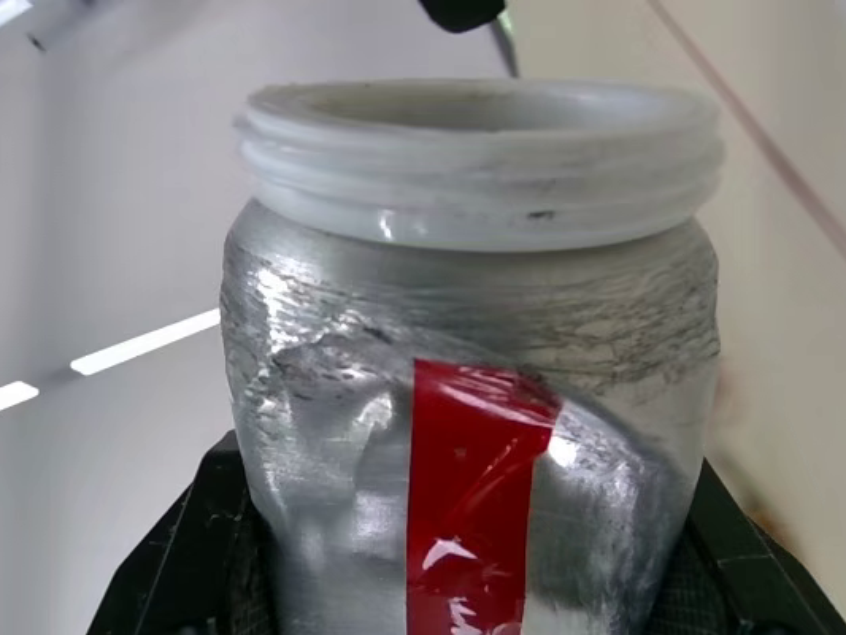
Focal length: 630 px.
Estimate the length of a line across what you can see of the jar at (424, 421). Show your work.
Actual size ≈ 4.7 cm
Endpoints: (235, 419), (703, 425)
Size in pixels = √((703 - 235)² + (425 - 419)²) = 468 px
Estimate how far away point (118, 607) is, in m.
0.06
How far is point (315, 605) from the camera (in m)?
0.07
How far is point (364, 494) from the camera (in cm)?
6.0
